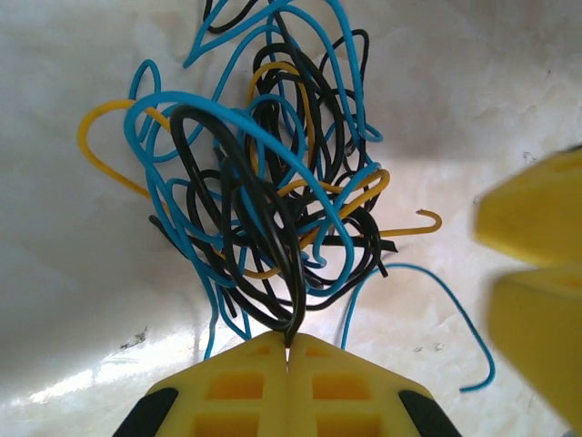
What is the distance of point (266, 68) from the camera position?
0.392 feet

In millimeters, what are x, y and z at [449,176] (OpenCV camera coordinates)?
(83, -23, 180)

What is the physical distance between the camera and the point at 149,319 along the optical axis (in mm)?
118

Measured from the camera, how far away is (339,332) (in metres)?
0.157

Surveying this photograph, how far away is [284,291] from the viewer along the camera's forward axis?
14.1 centimetres

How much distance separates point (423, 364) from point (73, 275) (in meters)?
0.168

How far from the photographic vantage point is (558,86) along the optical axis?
218mm

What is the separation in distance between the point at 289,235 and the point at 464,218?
5.86 inches

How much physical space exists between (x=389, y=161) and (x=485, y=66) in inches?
3.23

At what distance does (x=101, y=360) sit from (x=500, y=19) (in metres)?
0.240

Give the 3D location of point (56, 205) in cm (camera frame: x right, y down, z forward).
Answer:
(-6.6, -0.5, 10.3)

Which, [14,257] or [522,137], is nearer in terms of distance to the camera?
[14,257]

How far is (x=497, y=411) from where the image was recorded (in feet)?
0.737

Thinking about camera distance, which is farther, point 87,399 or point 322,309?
point 322,309

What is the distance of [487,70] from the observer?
0.608 feet

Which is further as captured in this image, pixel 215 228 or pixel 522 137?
pixel 522 137

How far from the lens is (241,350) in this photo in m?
0.080
